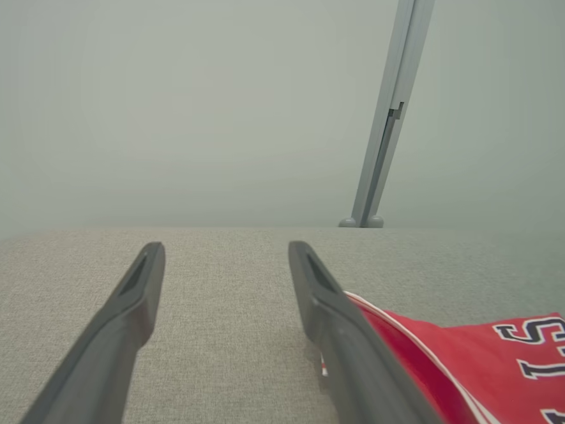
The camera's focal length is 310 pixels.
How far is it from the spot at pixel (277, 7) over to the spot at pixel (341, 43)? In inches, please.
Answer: approx. 5.4 in
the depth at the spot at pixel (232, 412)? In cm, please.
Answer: approx. 18.9 cm
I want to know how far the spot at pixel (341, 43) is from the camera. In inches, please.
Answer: approx. 24.4 in
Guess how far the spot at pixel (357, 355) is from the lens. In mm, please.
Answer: approx. 67 mm
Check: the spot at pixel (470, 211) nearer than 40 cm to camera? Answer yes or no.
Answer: no
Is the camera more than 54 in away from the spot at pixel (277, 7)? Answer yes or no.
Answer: no
